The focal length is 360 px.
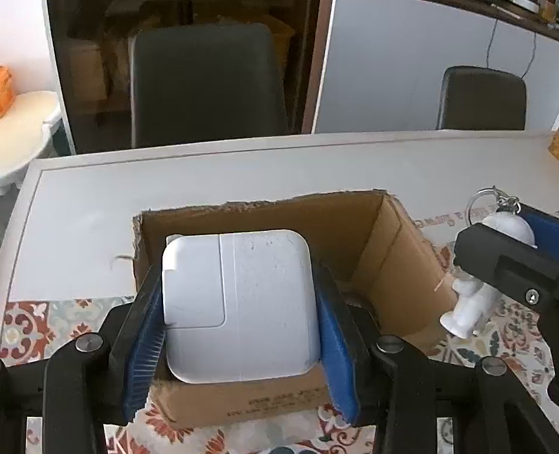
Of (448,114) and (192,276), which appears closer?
(192,276)

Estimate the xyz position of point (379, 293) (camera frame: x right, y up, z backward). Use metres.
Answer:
(0.108, -0.072, -0.378)

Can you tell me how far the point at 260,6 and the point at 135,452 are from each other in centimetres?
124.9

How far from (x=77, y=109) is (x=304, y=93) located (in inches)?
31.64

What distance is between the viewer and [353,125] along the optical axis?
48.22 inches

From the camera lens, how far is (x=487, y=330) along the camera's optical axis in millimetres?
410

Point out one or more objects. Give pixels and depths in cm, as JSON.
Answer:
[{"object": "white power adapter", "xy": [237, 301], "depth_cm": 9.7}, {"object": "open cardboard box", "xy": [390, 249], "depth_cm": 34.7}]

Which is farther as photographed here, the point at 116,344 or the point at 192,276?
the point at 192,276

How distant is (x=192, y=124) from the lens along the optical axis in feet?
2.790

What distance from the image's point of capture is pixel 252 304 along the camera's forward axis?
0.318ft

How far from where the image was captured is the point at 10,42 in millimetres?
1005

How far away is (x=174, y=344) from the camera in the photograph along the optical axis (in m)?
0.092

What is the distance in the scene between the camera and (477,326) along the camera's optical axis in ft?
0.416

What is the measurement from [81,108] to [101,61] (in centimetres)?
18.2

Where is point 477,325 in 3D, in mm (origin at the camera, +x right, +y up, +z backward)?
(80, -41, -127)

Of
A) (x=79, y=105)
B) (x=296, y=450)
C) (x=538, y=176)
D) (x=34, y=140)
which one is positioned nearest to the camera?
(x=296, y=450)

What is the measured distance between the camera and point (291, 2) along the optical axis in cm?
107.9

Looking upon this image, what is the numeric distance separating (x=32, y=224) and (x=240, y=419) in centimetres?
39.2
